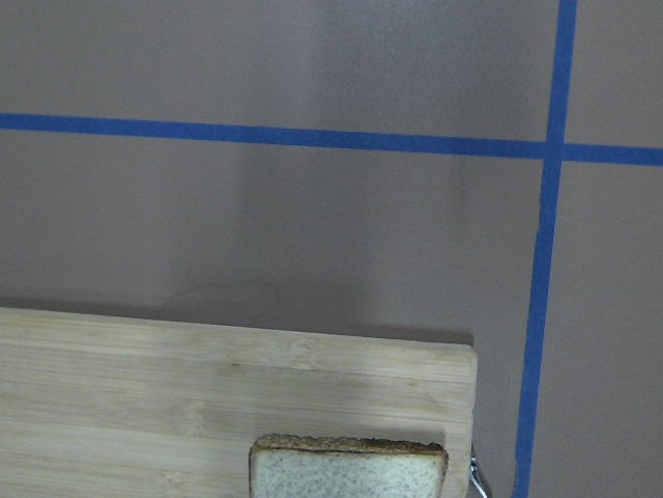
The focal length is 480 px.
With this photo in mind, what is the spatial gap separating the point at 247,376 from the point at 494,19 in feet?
0.820

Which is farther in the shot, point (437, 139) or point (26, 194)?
point (26, 194)

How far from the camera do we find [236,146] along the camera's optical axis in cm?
29.0

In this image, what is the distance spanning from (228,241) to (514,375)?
0.189 m

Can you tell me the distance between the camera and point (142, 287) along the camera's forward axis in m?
0.299

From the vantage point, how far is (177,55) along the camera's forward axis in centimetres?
29.0

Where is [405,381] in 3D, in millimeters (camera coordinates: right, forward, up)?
(41, 271, -76)

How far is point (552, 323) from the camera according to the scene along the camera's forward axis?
279mm

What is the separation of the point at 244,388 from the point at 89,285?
0.393 ft

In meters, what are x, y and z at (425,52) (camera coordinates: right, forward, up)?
(0.054, 0.278, 0.113)

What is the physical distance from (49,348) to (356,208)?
0.204 meters

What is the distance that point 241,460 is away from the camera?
0.281 metres

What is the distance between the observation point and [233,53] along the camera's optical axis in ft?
0.943

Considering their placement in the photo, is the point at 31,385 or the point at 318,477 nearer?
the point at 318,477

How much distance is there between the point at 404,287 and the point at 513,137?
0.352 feet

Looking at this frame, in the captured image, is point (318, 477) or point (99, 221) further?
point (99, 221)

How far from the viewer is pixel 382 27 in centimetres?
27.9

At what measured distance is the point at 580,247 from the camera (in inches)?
10.86

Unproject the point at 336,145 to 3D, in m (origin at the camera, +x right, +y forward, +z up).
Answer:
(0.002, 0.285, 0.060)

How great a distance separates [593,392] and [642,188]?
121 millimetres

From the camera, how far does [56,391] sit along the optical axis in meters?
0.289
